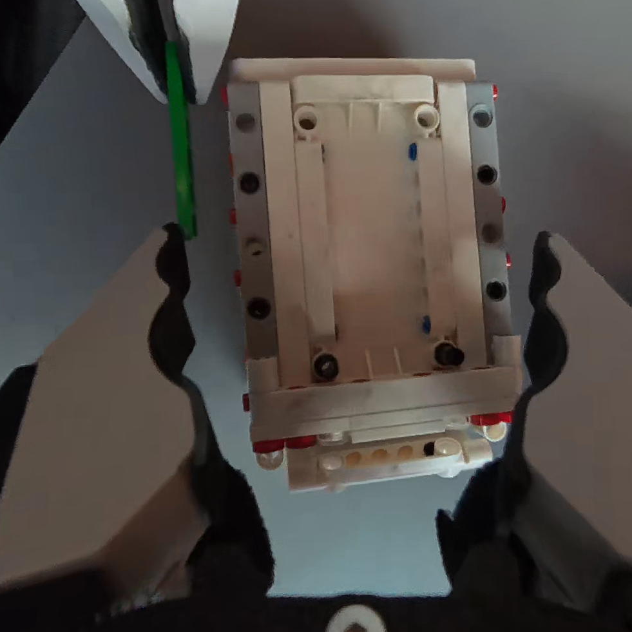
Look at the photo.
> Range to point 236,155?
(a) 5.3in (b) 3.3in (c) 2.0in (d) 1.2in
(a)
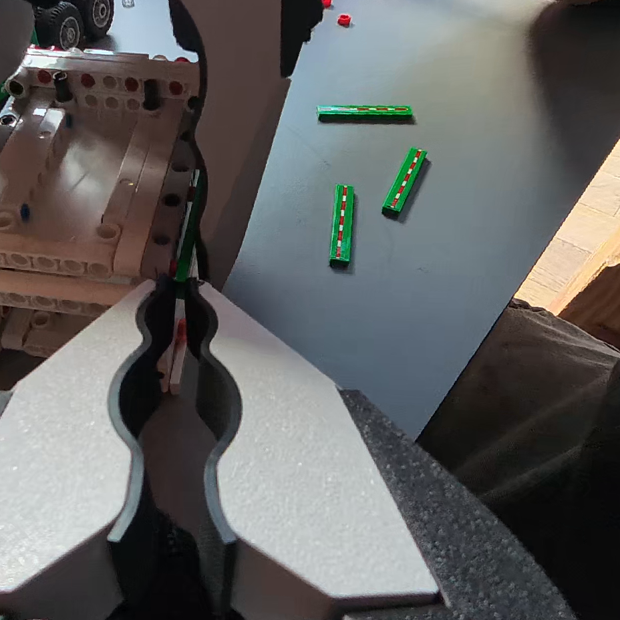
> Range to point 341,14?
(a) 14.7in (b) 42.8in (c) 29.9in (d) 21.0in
(a)
